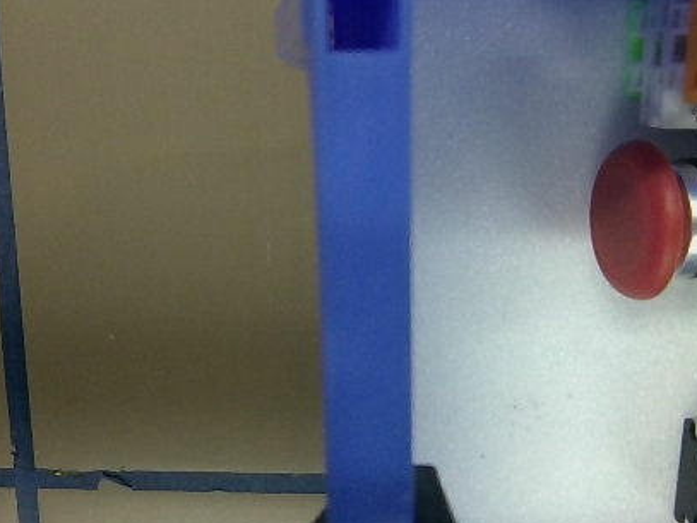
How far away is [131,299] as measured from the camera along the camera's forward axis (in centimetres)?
35.0

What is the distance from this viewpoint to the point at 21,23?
1.059ft

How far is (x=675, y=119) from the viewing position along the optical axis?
0.231 metres

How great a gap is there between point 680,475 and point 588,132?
0.127 metres

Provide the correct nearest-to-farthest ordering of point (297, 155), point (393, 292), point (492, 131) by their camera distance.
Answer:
point (393, 292) → point (492, 131) → point (297, 155)

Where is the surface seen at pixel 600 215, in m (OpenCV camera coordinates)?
(0.079, -0.015, 0.252)

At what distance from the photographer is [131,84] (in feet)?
1.076

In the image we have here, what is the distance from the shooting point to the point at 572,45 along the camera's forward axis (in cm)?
24.3

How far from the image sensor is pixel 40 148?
0.335m

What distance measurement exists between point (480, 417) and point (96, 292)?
178 mm

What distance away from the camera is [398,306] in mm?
108

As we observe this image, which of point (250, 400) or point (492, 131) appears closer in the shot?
point (492, 131)

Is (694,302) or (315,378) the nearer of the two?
(694,302)

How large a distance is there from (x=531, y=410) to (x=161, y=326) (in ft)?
0.546

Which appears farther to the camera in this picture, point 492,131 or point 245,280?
point 245,280

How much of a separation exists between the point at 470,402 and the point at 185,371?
0.466ft

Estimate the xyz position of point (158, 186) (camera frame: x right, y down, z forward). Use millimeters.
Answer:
(-82, -32, 338)

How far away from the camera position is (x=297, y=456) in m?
0.365

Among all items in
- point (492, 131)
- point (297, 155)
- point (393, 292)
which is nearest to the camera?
point (393, 292)

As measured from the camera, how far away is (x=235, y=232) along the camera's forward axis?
0.342 m

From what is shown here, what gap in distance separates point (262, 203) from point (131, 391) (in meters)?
0.107

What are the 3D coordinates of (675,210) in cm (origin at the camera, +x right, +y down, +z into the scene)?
(9.2, -1.4, 22.4)

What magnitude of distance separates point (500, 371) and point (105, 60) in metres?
0.203
